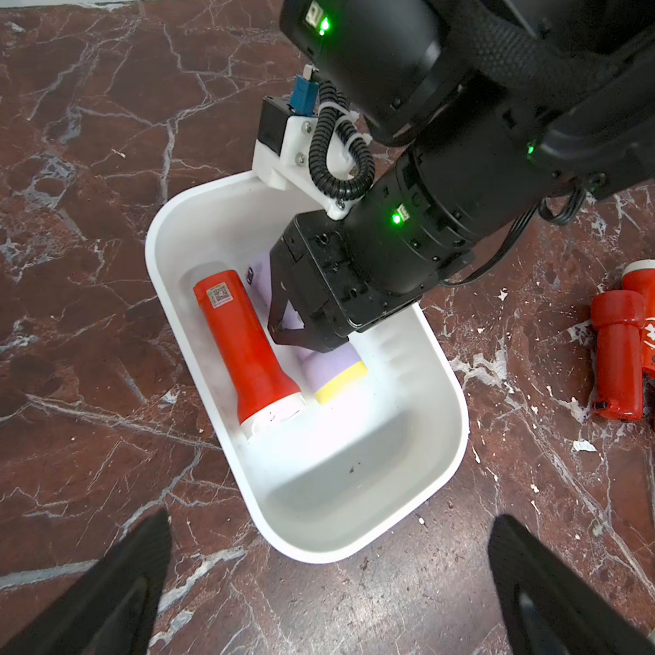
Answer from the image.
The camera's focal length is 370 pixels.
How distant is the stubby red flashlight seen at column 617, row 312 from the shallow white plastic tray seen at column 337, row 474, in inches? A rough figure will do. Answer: I get 13 in.
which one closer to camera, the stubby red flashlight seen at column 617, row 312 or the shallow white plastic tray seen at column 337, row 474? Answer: The shallow white plastic tray is closest.
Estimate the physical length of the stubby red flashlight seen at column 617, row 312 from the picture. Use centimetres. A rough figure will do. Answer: It's about 12 cm long.
